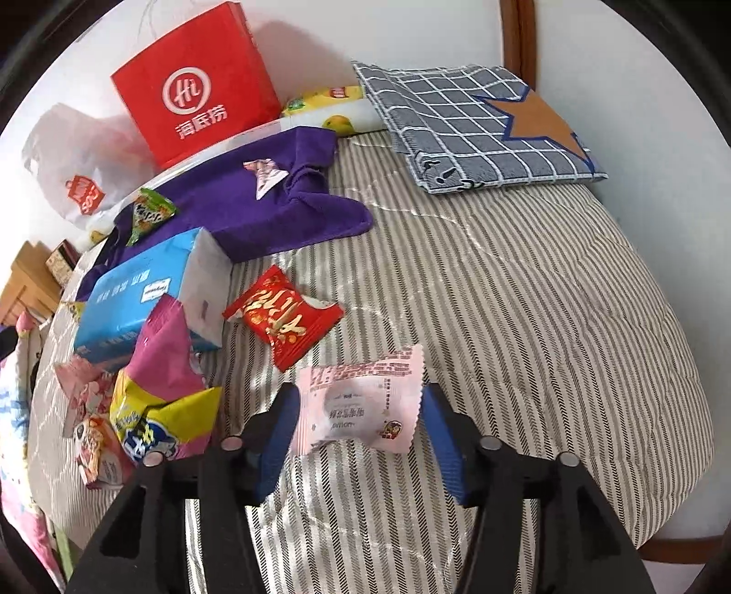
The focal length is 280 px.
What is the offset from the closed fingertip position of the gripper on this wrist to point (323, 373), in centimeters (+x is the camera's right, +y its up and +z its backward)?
(-2.2, 0.5, -2.2)

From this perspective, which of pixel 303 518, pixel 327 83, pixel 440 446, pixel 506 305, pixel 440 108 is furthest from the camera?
pixel 327 83

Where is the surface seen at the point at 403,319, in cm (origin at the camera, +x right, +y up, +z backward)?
(2.7, -0.1, -18.0)

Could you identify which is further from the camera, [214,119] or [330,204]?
[214,119]

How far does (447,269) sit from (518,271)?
5.6 centimetres

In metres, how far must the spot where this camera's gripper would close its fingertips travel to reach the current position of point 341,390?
0.01

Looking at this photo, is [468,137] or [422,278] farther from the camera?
[468,137]

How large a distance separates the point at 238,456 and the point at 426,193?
256 millimetres

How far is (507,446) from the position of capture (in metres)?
0.07

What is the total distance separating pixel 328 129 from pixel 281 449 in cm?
36.8

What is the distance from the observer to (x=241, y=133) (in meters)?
0.32

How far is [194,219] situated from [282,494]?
12.40 inches

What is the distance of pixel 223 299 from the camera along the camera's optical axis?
8.16 inches

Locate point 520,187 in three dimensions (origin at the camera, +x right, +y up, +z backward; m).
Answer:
(0.165, 0.134, -0.235)

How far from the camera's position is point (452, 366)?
0.16 meters

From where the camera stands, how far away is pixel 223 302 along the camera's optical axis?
0.676 feet

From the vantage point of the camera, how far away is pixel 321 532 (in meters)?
0.12

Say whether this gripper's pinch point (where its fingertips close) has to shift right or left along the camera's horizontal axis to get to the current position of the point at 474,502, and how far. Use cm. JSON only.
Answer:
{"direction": "right", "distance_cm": 3.0}

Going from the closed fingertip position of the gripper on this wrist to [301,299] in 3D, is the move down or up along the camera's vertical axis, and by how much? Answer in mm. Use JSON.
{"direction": "up", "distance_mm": 48}

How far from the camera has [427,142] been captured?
0.749 ft

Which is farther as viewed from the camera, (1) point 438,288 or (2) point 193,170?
(2) point 193,170

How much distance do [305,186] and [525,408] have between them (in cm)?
23.4

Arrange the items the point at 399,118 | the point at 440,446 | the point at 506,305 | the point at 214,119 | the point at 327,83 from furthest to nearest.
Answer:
the point at 327,83
the point at 214,119
the point at 399,118
the point at 506,305
the point at 440,446

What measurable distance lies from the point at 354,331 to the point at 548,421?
0.14 m

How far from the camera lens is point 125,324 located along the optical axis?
0.15 meters

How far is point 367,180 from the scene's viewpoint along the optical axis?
0.27m

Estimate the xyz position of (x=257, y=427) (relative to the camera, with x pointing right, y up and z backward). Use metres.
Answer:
(-0.034, -0.036, -0.083)
